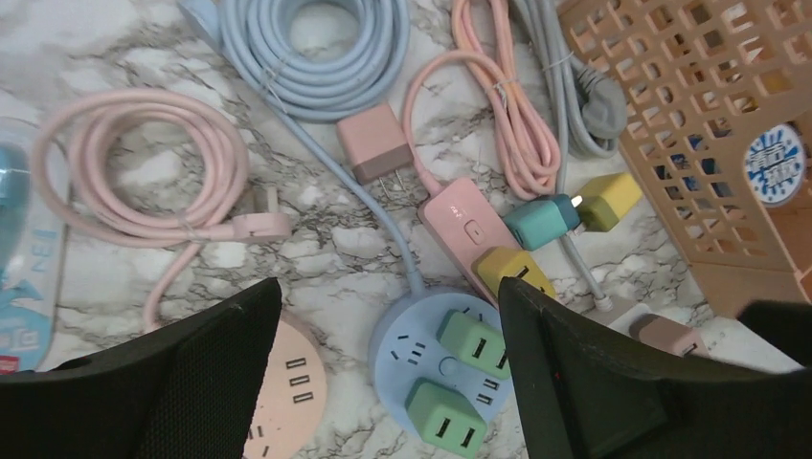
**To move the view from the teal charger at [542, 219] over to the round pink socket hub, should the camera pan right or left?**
left

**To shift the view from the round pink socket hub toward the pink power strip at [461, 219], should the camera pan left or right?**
right

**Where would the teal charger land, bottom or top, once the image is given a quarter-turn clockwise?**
bottom

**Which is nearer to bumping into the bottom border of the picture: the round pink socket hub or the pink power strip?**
the round pink socket hub

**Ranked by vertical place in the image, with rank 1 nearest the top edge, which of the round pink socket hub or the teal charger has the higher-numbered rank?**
the round pink socket hub

